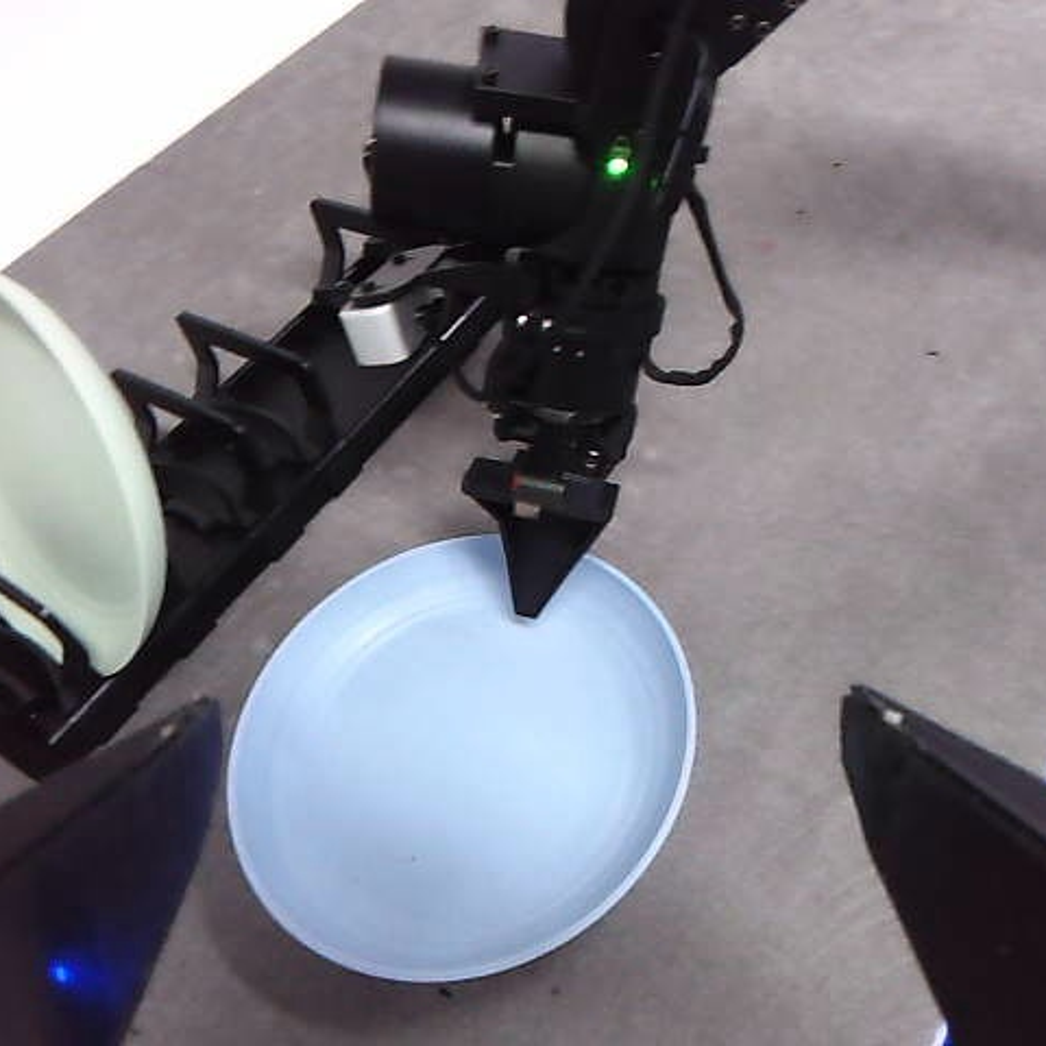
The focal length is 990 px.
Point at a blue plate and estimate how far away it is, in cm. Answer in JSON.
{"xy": [463, 763], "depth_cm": 42.6}
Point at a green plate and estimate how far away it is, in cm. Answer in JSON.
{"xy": [27, 480], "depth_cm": 48.7}
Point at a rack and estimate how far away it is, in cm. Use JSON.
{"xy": [234, 467], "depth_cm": 53.7}
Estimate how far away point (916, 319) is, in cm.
53.8
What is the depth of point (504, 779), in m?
0.417
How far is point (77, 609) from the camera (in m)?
0.482
